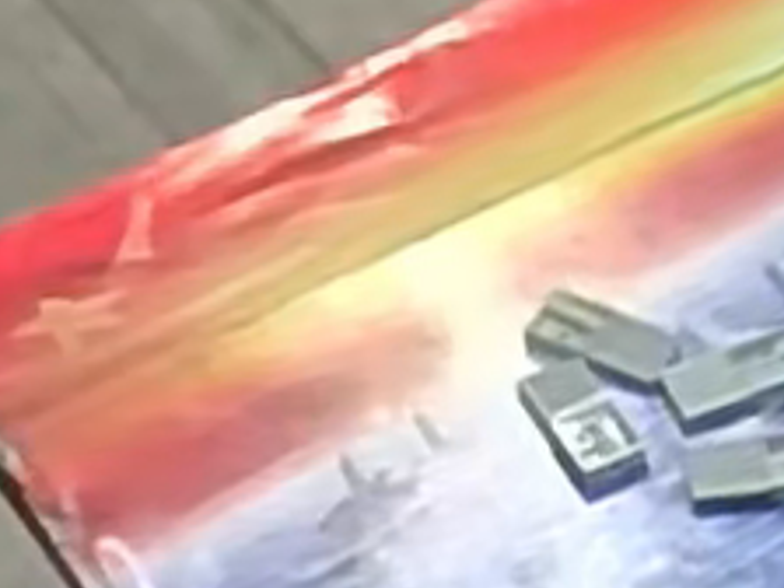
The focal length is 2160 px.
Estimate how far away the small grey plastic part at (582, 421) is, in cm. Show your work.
Endpoints: (543, 364), (624, 488)
Real size ≈ 2.7 cm
Apparent size = √((624 − 543)² + (488 − 364)²) = 148 px
Distance from the camera = focal length × real size ÷ apparent size = 2160 × 2.7 ÷ 148 = 39.4 cm
